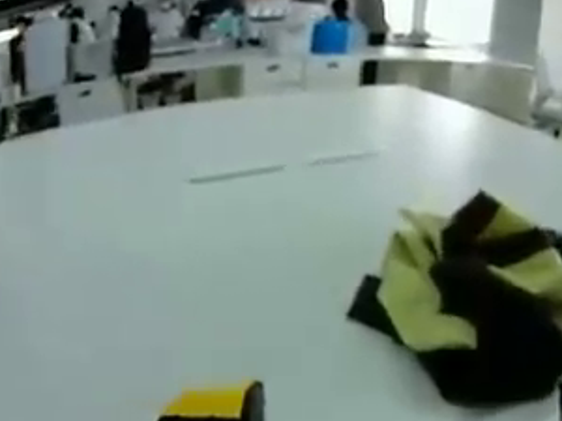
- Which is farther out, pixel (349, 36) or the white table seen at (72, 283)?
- Pixel (349, 36).
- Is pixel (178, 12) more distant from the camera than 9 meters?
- No.
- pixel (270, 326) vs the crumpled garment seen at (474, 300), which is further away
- Pixel (270, 326).
